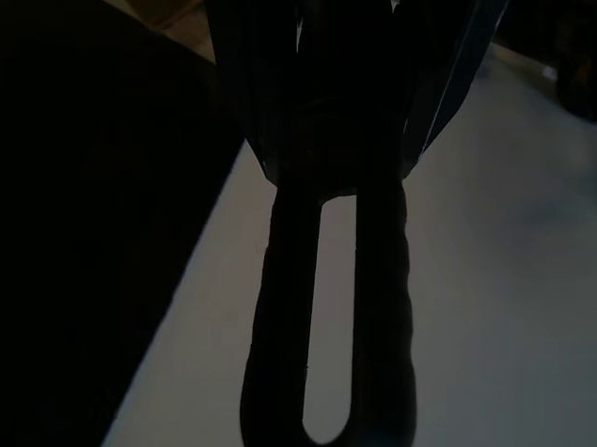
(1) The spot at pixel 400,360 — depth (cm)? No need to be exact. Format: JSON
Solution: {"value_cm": 6}
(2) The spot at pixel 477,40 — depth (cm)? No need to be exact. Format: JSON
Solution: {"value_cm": 6}
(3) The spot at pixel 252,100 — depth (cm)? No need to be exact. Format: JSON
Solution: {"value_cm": 7}
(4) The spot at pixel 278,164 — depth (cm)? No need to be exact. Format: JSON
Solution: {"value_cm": 8}
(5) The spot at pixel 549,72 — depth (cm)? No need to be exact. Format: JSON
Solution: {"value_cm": 51}
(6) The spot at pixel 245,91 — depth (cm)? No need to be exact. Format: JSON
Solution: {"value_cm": 7}
